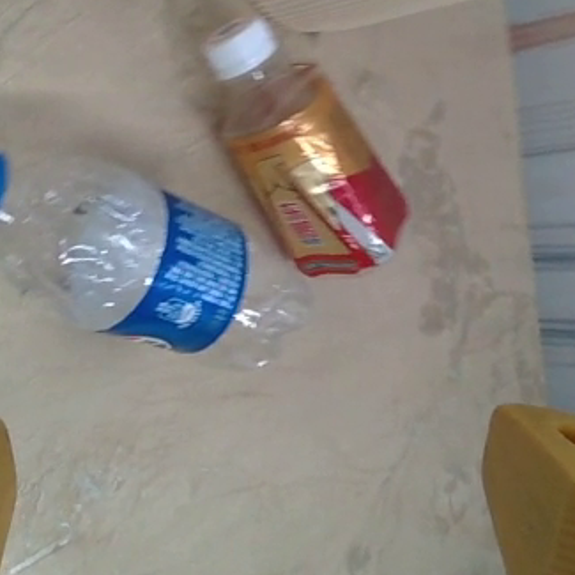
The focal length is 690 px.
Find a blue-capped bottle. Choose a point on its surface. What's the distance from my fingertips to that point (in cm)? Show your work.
Where the fingertips would meet: pixel (243, 440), depth: about 9.4 cm
Blue-capped bottle: pixel (135, 262), depth: about 22.6 cm
Forward = object depth - fingertip depth = 22.6 - 9.4 = 13.2 cm
Right of the fingertips: about -3.4 cm
Down from the fingertips: about -1.0 cm
Total distance = sqrt(forward^2 + right^2 + down^2) = sqrt(13.2^2 + (-3.4)^2 + (-1.0)^2) = 13.7 cm
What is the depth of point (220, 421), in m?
0.32
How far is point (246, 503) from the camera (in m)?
0.33
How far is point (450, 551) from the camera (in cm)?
47.0
